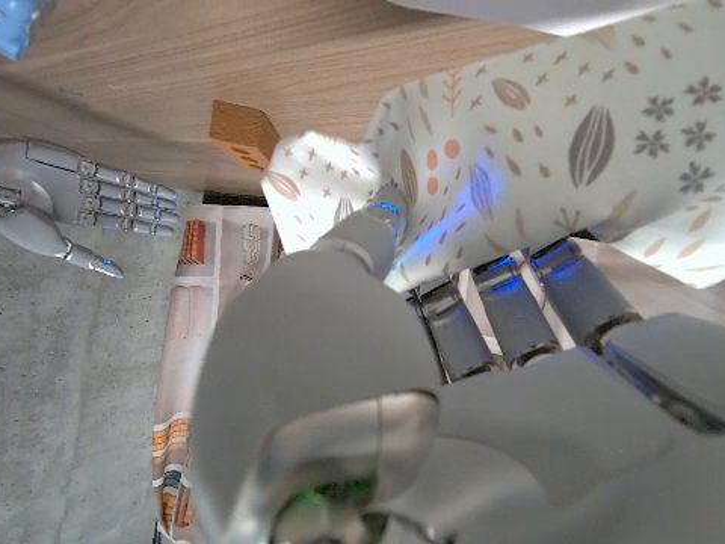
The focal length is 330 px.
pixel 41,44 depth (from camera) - 0.349 meters
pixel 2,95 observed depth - 0.531 meters
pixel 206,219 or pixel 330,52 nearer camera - pixel 330,52
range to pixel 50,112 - 0.565 meters
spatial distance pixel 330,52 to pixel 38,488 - 1.194 meters
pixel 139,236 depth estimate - 1.014 meters
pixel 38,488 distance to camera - 0.893 meters
